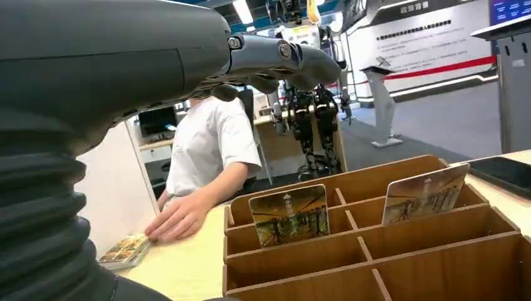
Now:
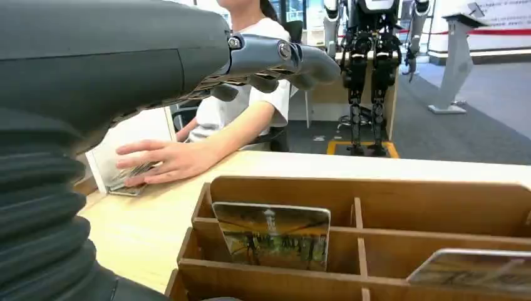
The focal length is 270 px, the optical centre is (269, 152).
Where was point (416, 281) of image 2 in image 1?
[387, 222]
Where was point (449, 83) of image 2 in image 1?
[382, 120]
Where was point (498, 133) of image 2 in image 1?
[433, 154]
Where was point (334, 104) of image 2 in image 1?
[290, 157]
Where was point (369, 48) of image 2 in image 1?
[309, 103]
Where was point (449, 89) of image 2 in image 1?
[384, 126]
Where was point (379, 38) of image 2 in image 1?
[315, 94]
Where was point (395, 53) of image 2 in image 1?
[331, 104]
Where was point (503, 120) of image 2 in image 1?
[433, 142]
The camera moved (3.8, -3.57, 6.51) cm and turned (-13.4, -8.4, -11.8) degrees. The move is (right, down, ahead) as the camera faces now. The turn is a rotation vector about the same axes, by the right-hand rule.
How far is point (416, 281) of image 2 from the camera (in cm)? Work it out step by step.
Match in image 1: (387, 222)
Lens distortion: small
Corrected for the turn = (387, 222) rotated by (13.4, 8.4, 11.8) degrees = (420, 188)
Parallax in y = 188 − 281 = -93 px
Pixels from centre = 188 − 152 = 36 px
Depth = (focal length × move down − pixels from centre × move ahead) ÷ parallax = (270 × (-3.57) − 36 × 6.51) ÷ (-93) = (-963.9 − 234.36) ÷ (-93) = -1198.26 ÷ (-93) = 12.9 cm
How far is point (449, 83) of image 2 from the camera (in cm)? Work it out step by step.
Match in image 1: (382, 120)
Lens distortion: small
Corrected for the turn = (382, 120) rotated by (13.4, 8.4, 11.8) degrees = (451, 80)
Parallax in y = 80 − 83 = -3 px, too small to triangulate
Depth ≈ 270.2 cm
